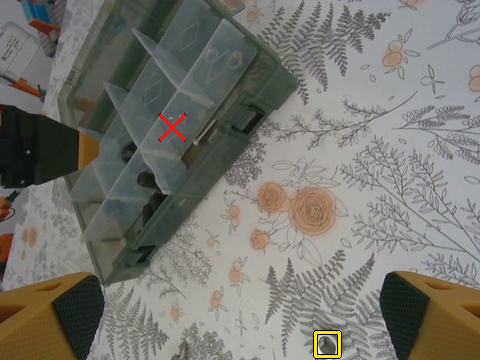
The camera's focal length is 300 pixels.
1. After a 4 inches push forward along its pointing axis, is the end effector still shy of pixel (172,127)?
yep
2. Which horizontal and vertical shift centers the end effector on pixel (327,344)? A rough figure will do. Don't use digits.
three inches to the right and five inches down
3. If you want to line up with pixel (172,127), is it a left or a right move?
left
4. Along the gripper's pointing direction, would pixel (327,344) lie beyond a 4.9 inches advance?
nope
